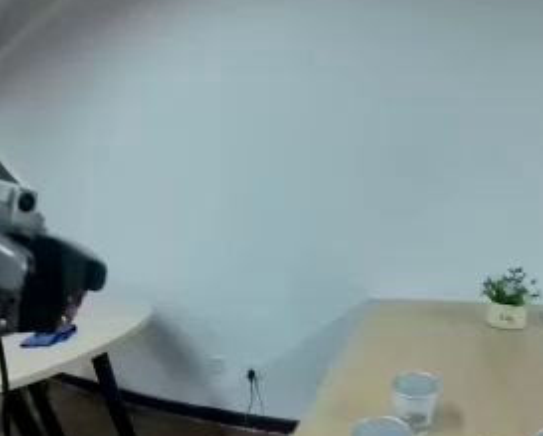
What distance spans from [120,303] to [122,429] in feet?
1.935

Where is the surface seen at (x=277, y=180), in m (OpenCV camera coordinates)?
(0.022, -0.155, 1.294)

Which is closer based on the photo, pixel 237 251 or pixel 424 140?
pixel 424 140

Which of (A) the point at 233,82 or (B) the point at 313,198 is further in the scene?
(A) the point at 233,82

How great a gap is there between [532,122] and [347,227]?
2.690ft

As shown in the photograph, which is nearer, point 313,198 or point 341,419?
point 341,419

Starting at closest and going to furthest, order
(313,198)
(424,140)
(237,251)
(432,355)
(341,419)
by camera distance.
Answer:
1. (341,419)
2. (432,355)
3. (424,140)
4. (313,198)
5. (237,251)

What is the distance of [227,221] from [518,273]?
1.168 metres

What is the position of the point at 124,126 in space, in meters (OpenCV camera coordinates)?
(-0.799, -0.504, 1.707)

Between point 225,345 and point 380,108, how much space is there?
126.3cm

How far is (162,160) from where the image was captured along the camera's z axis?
62.15 inches

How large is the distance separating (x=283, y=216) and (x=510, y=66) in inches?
41.91

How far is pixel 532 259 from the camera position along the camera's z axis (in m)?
0.829

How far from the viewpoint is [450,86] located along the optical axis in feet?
3.242

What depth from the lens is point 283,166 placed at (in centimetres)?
128.3

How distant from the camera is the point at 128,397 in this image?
6.018ft

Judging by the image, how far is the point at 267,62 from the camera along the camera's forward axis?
1322mm

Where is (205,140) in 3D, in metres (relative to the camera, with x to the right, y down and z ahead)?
(-0.299, -0.349, 1.456)

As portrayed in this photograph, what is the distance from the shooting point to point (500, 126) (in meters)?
0.902

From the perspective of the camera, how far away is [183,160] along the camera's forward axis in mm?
1515

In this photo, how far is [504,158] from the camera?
35.15 inches

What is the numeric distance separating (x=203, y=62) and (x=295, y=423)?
1775mm

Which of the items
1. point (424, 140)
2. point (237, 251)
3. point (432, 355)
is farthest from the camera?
point (237, 251)
